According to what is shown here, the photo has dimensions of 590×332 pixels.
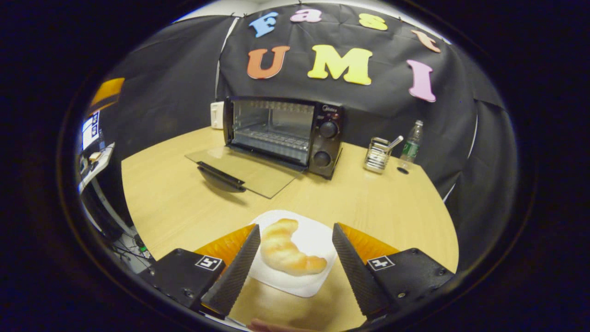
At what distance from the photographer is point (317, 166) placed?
0.364 meters

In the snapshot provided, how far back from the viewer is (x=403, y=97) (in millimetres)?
536

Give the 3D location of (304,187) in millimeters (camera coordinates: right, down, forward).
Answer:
(21, 47, 337)

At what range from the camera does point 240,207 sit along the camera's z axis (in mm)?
251

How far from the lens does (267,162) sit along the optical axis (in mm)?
428

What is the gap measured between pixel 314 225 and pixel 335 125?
0.227 meters

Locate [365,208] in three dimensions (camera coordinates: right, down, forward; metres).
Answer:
(0.150, 0.094, 0.282)

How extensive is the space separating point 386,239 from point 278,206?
0.708 ft

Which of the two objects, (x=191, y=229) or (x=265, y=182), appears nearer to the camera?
(x=191, y=229)

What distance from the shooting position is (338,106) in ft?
0.895

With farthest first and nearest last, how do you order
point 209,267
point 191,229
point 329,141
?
point 329,141 → point 191,229 → point 209,267

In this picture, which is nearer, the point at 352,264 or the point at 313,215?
the point at 352,264

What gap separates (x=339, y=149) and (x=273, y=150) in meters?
0.190

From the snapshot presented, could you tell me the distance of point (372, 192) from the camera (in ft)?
1.108

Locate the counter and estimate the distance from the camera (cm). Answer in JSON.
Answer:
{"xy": [368, 207], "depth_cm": 28.4}

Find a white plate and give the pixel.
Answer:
(318, 240)

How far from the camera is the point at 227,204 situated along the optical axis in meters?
0.252

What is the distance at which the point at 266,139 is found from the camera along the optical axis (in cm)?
46.7

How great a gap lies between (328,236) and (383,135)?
0.718 meters
